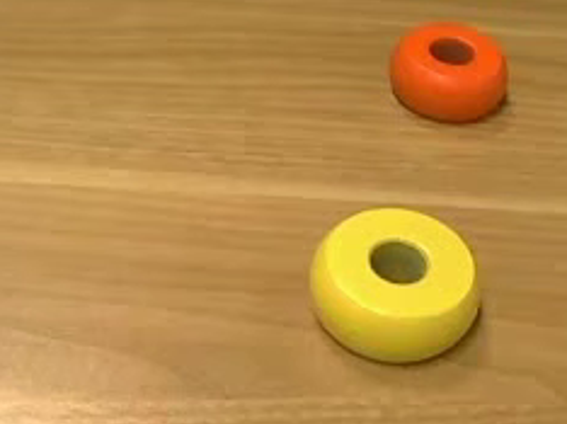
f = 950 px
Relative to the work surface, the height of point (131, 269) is 0.0 inches.
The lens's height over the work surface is 8.2 inches.
